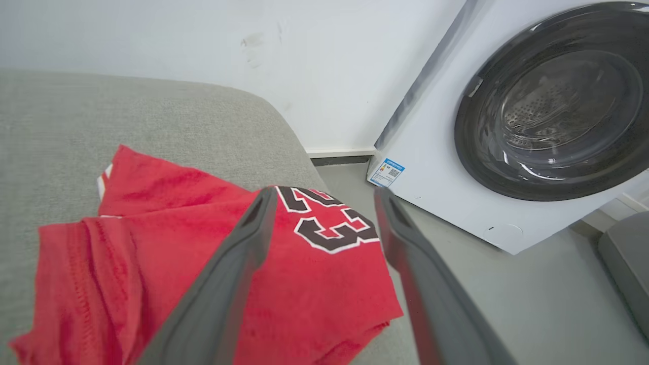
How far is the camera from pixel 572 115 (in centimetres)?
58.6

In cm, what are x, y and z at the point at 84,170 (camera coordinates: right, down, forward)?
(-18.0, -0.5, 18.2)

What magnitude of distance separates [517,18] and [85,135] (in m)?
0.745

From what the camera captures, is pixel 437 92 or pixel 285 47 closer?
pixel 285 47

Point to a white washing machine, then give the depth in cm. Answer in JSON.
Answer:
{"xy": [507, 126], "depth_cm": 64.9}

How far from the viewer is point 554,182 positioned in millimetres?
664

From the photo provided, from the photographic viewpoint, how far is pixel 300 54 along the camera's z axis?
1.769 feet

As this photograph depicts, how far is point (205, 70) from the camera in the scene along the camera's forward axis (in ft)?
1.552

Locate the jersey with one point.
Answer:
[152, 244]

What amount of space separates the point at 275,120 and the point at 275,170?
0.372 ft

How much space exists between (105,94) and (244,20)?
28.8 cm

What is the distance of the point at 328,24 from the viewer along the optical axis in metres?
0.517

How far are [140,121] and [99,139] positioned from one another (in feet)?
0.138

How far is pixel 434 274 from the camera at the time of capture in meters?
0.067

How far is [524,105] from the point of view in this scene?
0.603 meters

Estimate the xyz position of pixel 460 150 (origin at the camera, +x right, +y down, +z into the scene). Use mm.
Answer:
(391, -78, 696)

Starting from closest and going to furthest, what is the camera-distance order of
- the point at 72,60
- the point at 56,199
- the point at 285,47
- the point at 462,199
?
the point at 56,199 < the point at 72,60 < the point at 285,47 < the point at 462,199

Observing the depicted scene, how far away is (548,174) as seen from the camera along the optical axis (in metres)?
0.658

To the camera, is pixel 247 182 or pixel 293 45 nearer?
pixel 247 182
